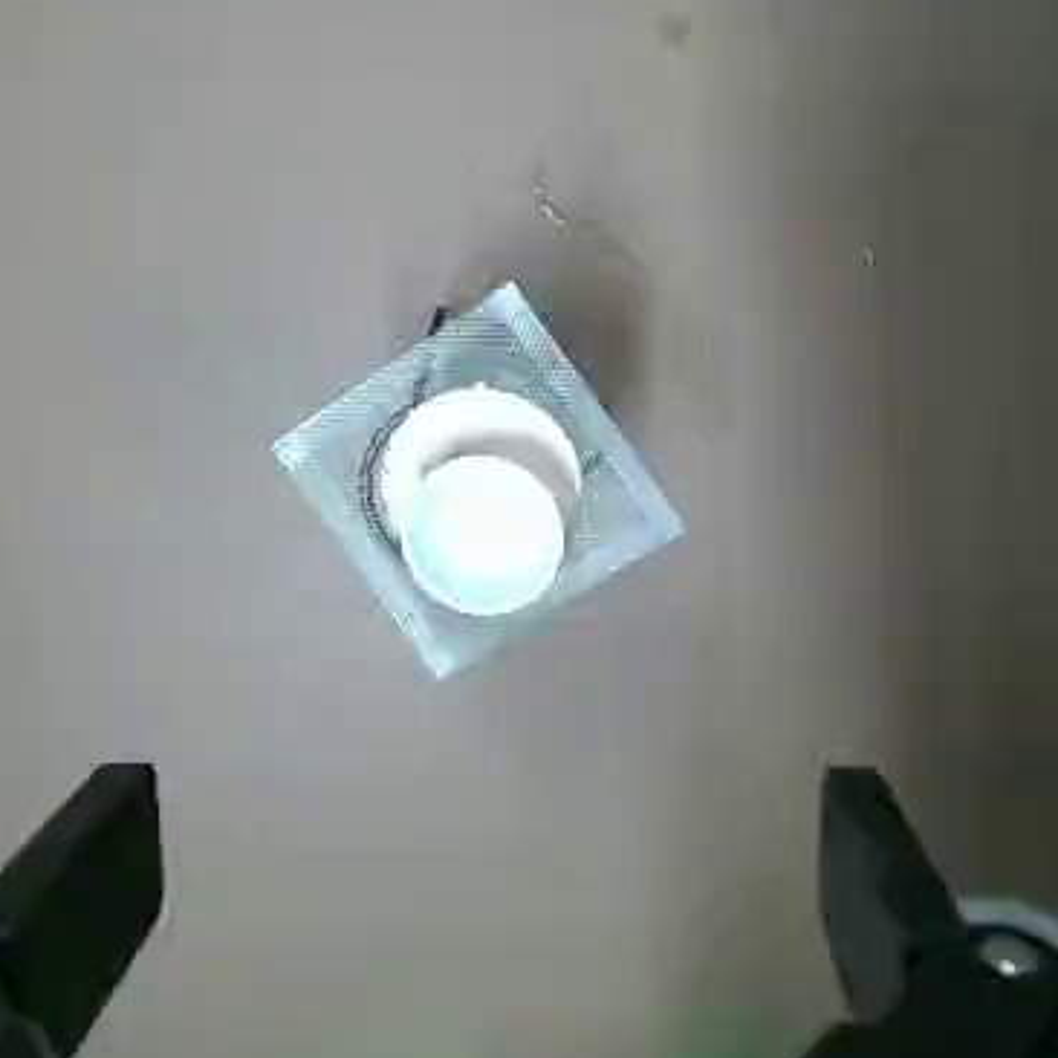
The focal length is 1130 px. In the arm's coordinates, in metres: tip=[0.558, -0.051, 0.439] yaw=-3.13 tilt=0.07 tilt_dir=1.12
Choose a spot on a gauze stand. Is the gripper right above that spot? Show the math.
Gauze stand: at (487, 536)
Spot straight below the gripper: (572, 403)
Offset right in the picture: about -0.034 m
Offset up in the picture: about -0.051 m
Picture right, in the arm's axes = (cos(yaw), sin(yaw)) = (cos(-3.13), sin(-3.13)) = (-1.000, -0.012)
Picture up, in the arm's axes = (-sin(yaw), cos(yaw)) = (0.012, -1.000)
Move = offset right * picture right + offset up * picture up = -0.034 * (-1.000, -0.012) + (-0.051) * (0.012, -1.000) = (0.033, 0.051) m
Target = tip + move = (0.558, -0.051) + (0.033, 0.051) = (0.591, 0.000) m
Distance to move = sqrt(0.033^2 + 0.051^2) = 0.061 m
Lined up (within 0.02 m)? 0.061 >= 0.02, so no
